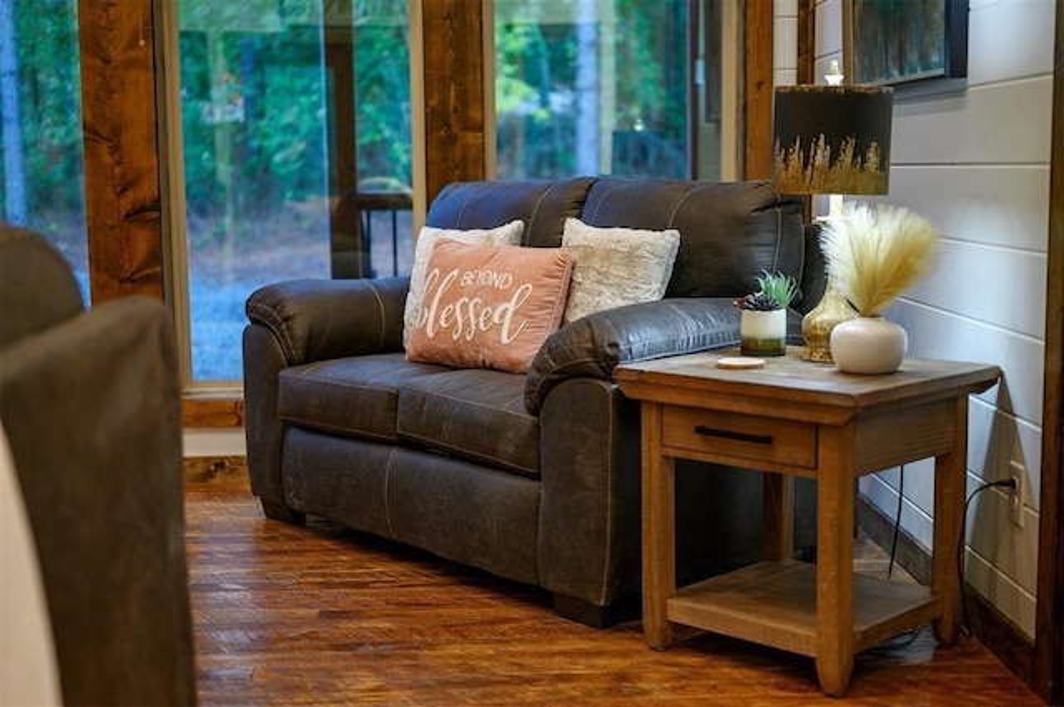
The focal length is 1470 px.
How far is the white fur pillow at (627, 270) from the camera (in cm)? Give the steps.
Edge pixels: (561, 246), (679, 246)
True size ~ 28.9 cm
Size in pixels = 679 - 561 = 118 px
Distance from the camera = focal length * true size / size in pixels = 1470 * 28.9 / 118 = 360.0 cm
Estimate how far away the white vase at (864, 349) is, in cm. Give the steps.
Edge pixels: (829, 346), (907, 346)
True size ~ 15.3 cm
Size in pixels = 907 - 829 = 78 px
Distance from the camera = focal length * true size / size in pixels = 1470 * 15.3 / 78 = 288.3 cm
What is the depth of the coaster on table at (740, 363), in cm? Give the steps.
Edge pixels: (716, 363), (765, 363)
True size ~ 10.0 cm
Size in pixels = 765 - 716 = 49 px
Distance from the camera = focal length * true size / size in pixels = 1470 * 10.0 / 49 = 300.0 cm
